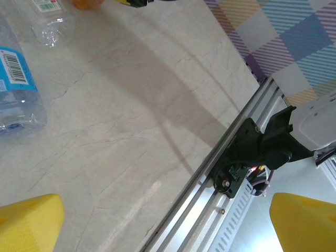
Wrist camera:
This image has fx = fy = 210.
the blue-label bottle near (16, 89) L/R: left
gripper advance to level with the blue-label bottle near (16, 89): 13.2cm
